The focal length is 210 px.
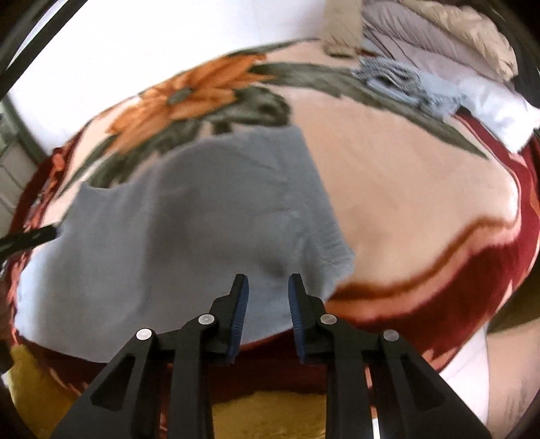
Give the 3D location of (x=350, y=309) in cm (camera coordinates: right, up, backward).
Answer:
(5.9, -6.0, -13.7)

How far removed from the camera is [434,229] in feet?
0.466

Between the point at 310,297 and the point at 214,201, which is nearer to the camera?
the point at 310,297

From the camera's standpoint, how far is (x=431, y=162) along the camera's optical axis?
6.64 inches

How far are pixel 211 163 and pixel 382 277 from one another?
0.163m

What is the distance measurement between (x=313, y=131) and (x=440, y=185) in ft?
0.484

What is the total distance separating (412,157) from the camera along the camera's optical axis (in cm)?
17.4

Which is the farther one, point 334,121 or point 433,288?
point 334,121

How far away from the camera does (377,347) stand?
0.062m

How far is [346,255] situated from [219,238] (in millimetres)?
91

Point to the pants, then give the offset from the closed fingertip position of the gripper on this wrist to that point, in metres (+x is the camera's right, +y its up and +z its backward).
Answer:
(176,236), offset (-0.079, 0.029, -0.029)

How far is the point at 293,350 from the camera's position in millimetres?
132

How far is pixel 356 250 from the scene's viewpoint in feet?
0.490

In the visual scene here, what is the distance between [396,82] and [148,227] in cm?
37.4

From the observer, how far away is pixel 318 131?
20.2cm

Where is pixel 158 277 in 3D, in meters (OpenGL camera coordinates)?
(-0.094, -0.041, -0.152)

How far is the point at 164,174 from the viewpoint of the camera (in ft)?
0.547

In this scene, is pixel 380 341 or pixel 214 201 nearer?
pixel 380 341
